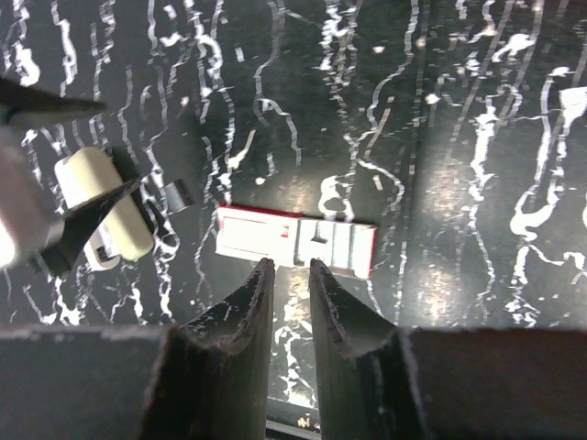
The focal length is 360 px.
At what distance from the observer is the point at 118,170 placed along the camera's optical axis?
0.33 meters

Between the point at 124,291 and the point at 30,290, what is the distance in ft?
0.44

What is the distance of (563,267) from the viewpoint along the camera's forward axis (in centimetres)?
23.1

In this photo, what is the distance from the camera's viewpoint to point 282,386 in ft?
1.04

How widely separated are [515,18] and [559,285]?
0.17m

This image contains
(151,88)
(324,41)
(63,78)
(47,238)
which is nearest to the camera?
(47,238)

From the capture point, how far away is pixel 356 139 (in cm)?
25.5

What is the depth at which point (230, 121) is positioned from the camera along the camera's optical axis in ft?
0.93

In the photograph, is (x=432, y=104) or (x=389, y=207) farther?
(x=389, y=207)

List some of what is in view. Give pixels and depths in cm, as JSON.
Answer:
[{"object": "red-and-white staple box", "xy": [295, 241], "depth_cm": 27.4}]

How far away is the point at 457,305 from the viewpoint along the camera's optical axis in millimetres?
257

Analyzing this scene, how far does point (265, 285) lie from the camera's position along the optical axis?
113mm

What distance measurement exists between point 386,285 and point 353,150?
10.3cm

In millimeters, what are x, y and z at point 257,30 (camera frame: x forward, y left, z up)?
(261, 29, 141)

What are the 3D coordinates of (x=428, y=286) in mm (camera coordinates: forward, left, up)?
(261, -96, -46)

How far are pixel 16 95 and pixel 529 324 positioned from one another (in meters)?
0.34

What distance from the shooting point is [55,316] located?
1.285 feet

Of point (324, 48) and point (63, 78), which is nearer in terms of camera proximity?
point (324, 48)
